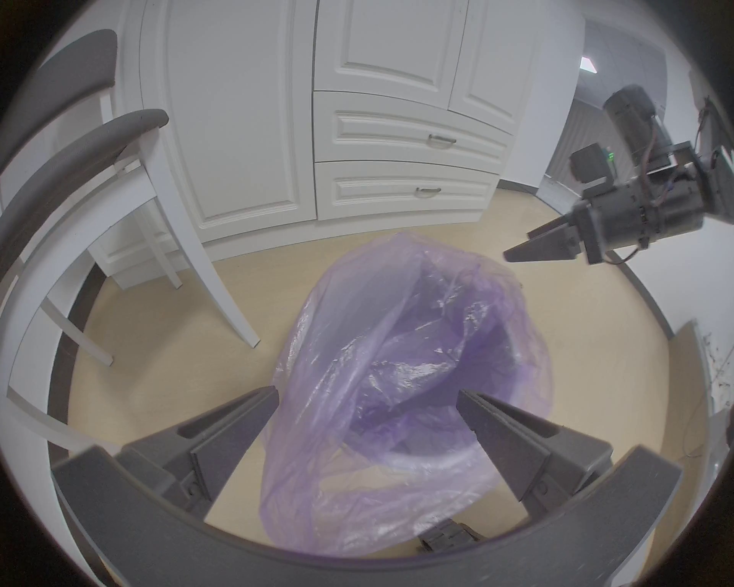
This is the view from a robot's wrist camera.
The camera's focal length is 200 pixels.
how far away is pixel (259, 143) from the camera in this shot
Give it in inches. Roughly is fine. approximately 15 inches
Pixel (512, 213) or pixel (311, 236), farther from camera? pixel (512, 213)
How far apart, point to point, are pixel (259, 143) and pixel (227, 337)? Give it in inches. Roughly is fine. approximately 19 inches
I'm wondering how far pixel (311, 236) is from pixel (241, 412). Give it in inches. Roughly is fine. approximately 25 inches
Would you say pixel (227, 337) is behind pixel (241, 412), depth-wise, from the camera's view? Answer yes or no. yes
distance from camera to pixel (274, 125)? Give it in inches. Roughly is fine. approximately 14 inches
